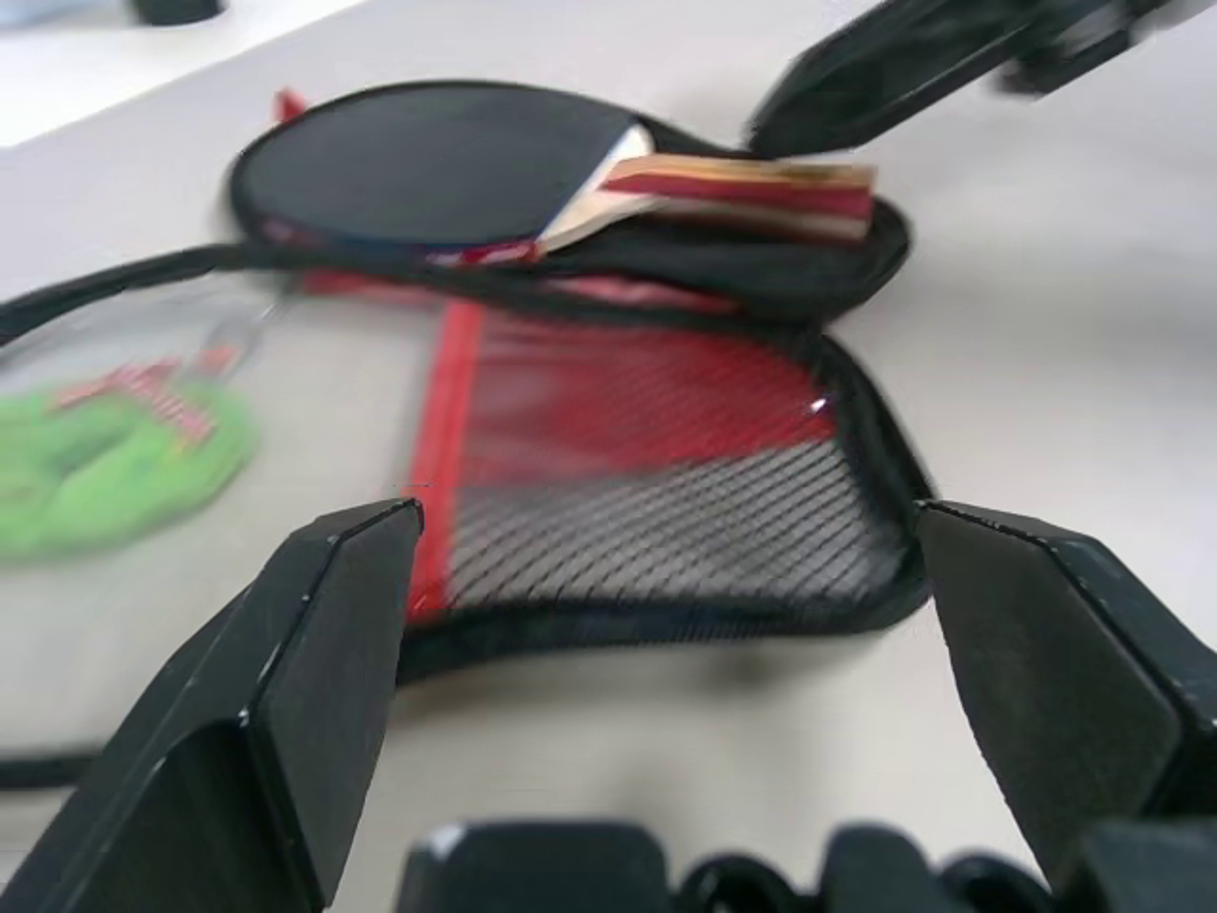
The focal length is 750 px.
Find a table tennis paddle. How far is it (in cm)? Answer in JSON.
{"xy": [497, 198], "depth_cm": 28.8}
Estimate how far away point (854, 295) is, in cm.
21.5
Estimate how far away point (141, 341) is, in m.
0.240
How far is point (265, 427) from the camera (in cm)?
21.0
